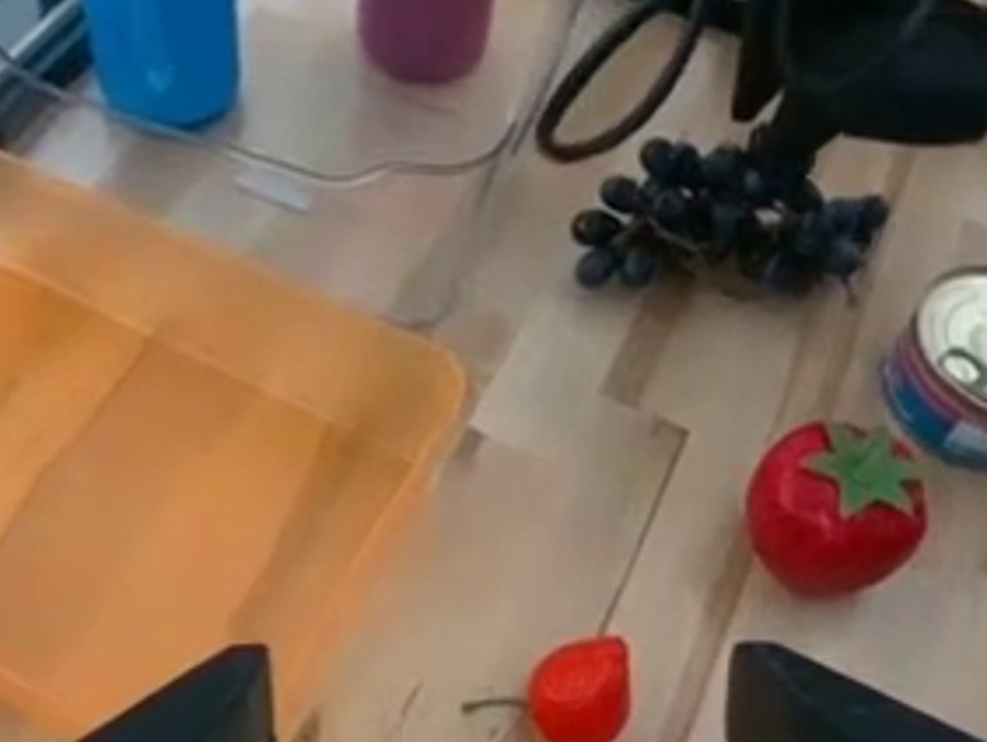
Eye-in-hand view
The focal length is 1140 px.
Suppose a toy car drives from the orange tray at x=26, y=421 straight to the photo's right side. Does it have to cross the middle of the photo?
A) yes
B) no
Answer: A) yes
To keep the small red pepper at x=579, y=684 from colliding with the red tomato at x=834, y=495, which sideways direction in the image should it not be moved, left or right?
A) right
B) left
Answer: A) right
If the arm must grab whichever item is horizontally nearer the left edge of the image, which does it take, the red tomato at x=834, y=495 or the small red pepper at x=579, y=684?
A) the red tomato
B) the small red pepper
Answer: B) the small red pepper
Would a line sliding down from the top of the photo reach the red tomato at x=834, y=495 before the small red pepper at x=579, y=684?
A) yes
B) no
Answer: A) yes
